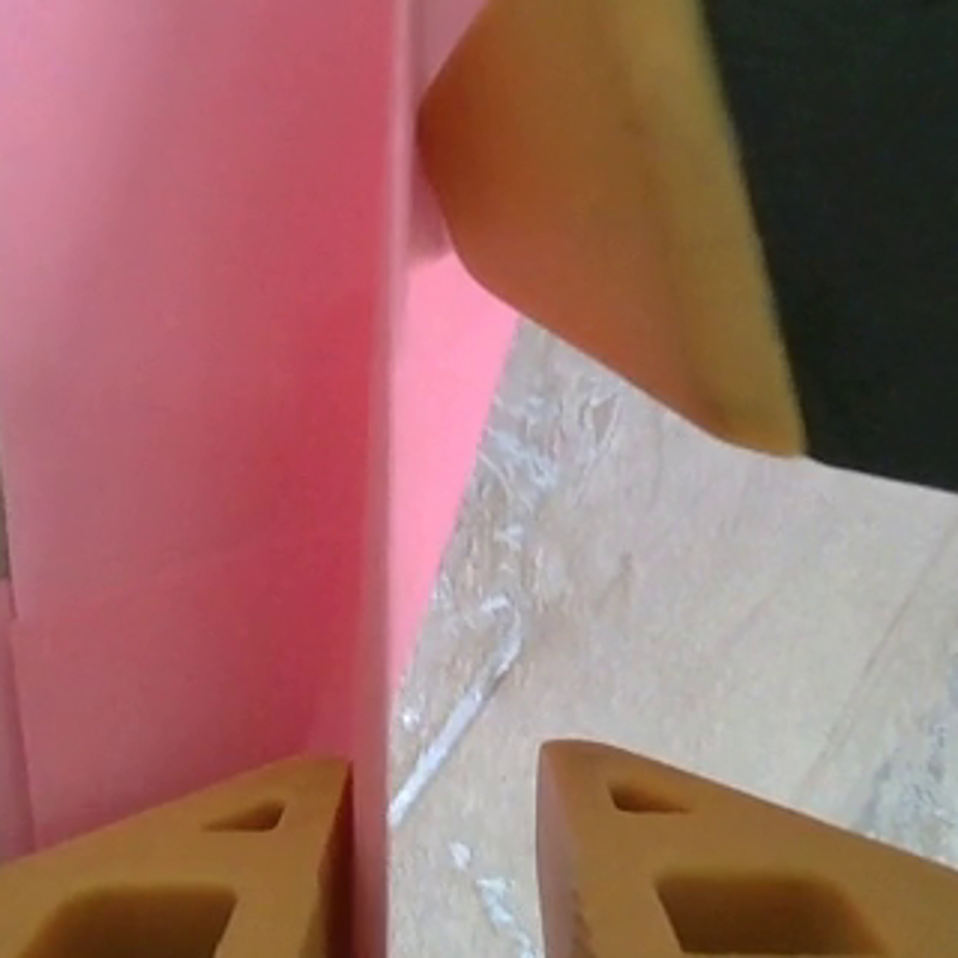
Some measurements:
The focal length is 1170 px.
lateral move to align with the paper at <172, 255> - Left: 2 cm.
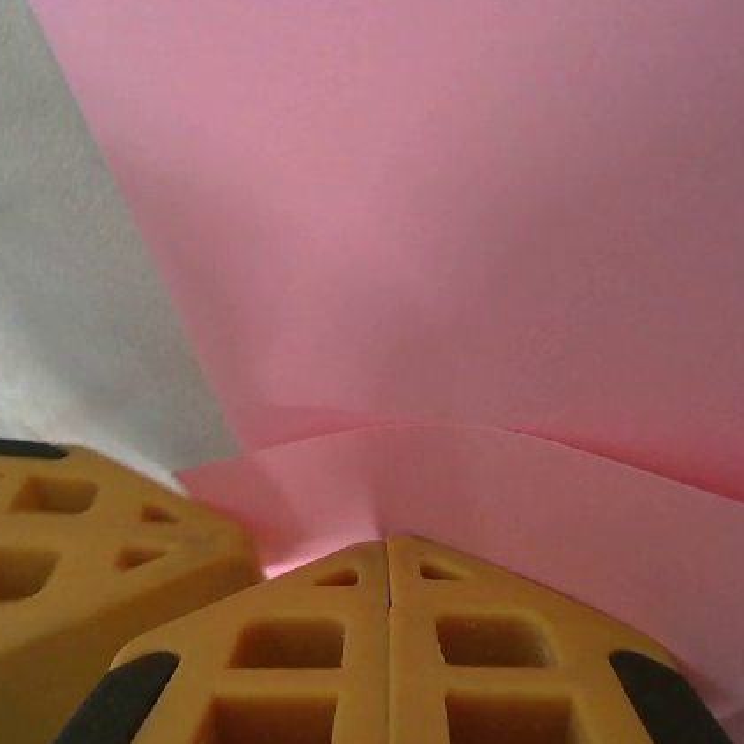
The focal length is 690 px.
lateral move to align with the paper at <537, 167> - Right: 1 cm.
